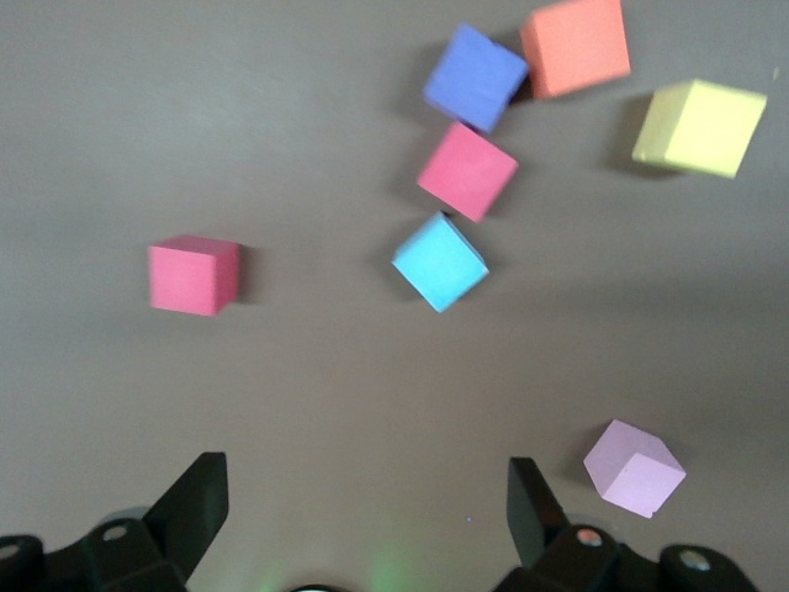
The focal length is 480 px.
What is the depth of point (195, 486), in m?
0.128
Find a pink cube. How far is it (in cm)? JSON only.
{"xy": [634, 471], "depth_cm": 47.3}
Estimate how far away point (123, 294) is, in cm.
50.7
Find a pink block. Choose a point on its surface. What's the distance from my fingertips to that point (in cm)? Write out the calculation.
Where the fingertips would meet: pixel (368, 482), depth: about 16.4 cm
Pink block: pixel (192, 270), depth: about 43.3 cm
Forward = object depth - fingertip depth = 43.3 - 16.4 = 26.9 cm
Right of the fingertips: about -17.6 cm
Down from the fingertips: about -9.0 cm
Distance = sqrt(forward^2 + right^2 + down^2) = sqrt(26.9^2 + (-17.6)^2 + (-9.0)^2) = 33.4 cm
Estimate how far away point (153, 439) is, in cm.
56.3
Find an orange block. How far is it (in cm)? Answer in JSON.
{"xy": [573, 40], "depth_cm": 36.1}
